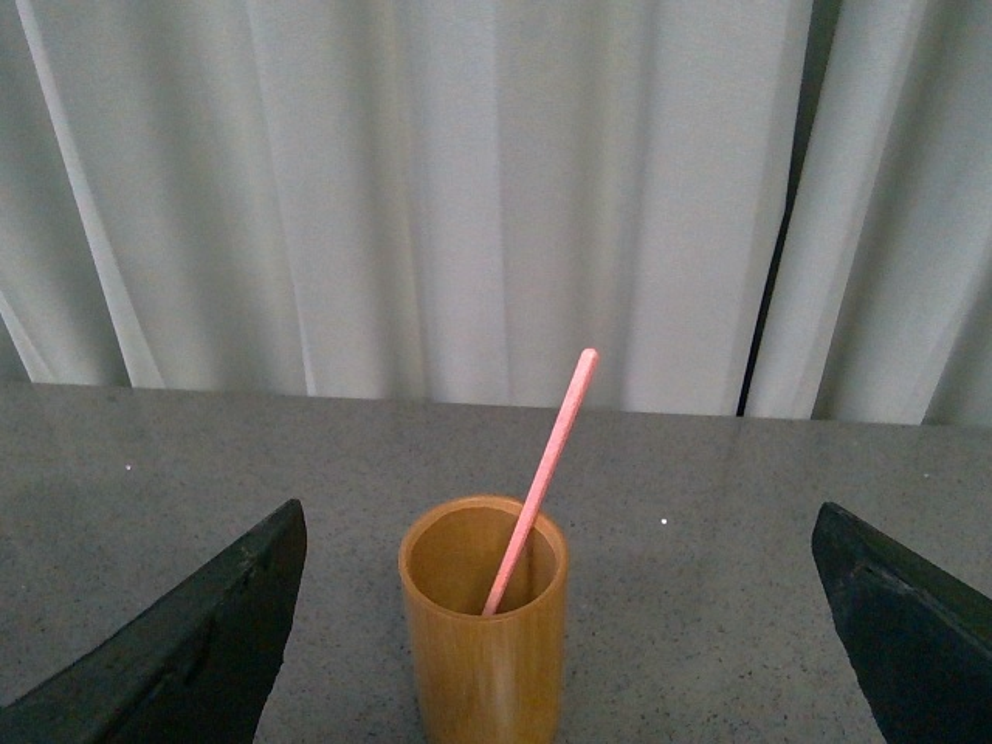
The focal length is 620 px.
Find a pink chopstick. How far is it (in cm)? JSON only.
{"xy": [586, 363], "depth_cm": 29.2}
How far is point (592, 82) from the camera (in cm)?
50.0
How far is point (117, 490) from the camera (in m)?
0.538
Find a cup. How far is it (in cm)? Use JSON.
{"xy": [487, 670], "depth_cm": 27.6}
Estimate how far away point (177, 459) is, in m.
0.577
